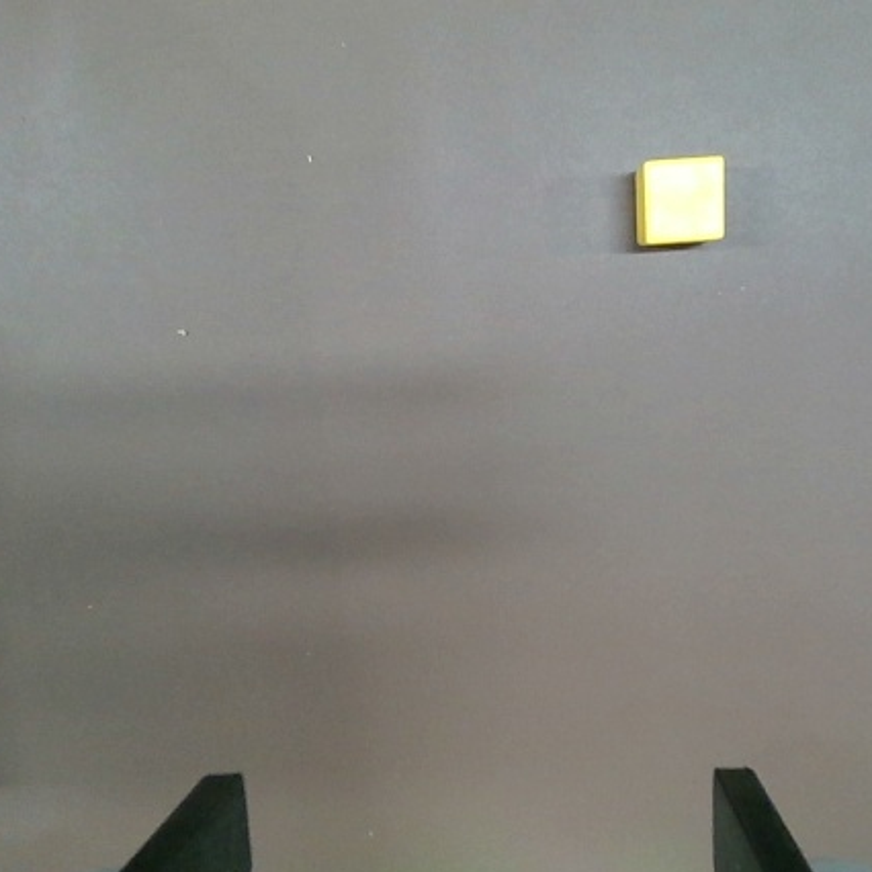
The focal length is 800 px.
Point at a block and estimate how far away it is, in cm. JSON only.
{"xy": [680, 189], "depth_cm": 50.3}
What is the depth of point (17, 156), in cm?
54.2
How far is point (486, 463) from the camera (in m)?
0.594
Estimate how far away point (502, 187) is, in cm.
54.1
